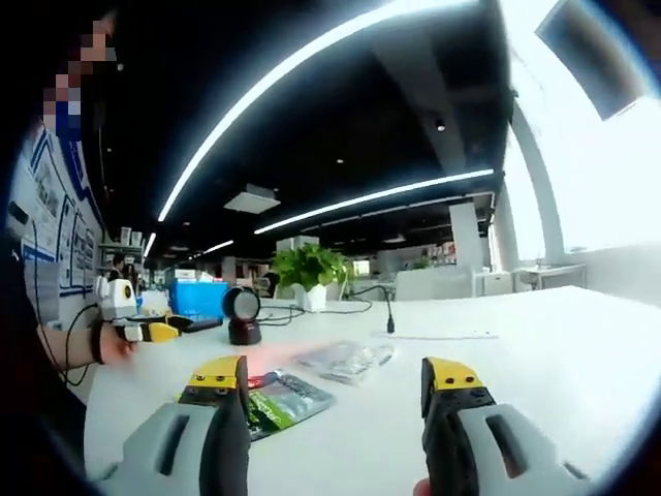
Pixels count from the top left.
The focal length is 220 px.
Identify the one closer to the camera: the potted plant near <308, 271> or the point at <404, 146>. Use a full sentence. Between the potted plant near <308, 271> and the point at <404, 146>, the lens is nearest to the potted plant near <308, 271>.
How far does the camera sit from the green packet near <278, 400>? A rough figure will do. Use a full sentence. The camera sees the green packet near <278, 400> at a depth of 20 centimeters.
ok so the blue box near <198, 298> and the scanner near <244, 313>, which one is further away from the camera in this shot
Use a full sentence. Comparing the blue box near <198, 298> with the scanner near <244, 313>, the object at greater depth is the blue box.
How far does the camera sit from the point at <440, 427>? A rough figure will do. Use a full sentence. Relative to the camera, the point at <440, 427> sits at a depth of 5 centimeters.
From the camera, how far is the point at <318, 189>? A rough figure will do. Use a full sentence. The depth of the point at <318, 189> is 409 centimeters.
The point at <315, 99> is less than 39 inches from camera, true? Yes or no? No.
